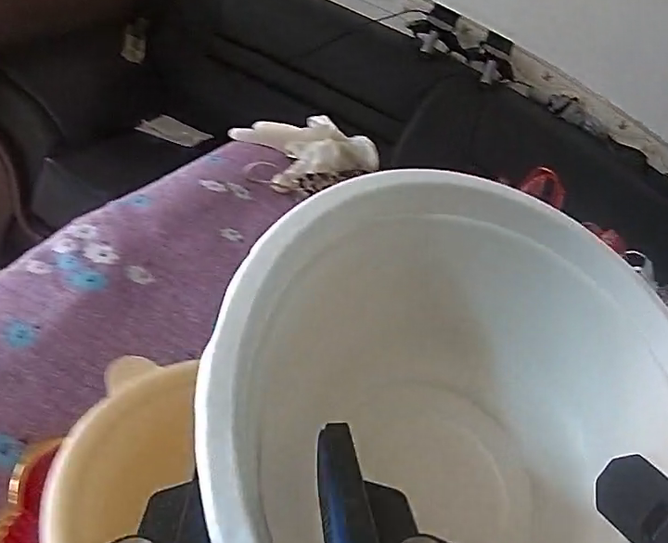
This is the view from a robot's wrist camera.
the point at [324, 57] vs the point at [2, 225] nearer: the point at [2, 225]
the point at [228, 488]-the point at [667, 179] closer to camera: the point at [228, 488]
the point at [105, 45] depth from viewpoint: 142 cm
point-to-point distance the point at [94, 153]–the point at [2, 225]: 33 cm
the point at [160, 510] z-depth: 9 cm
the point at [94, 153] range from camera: 123 cm
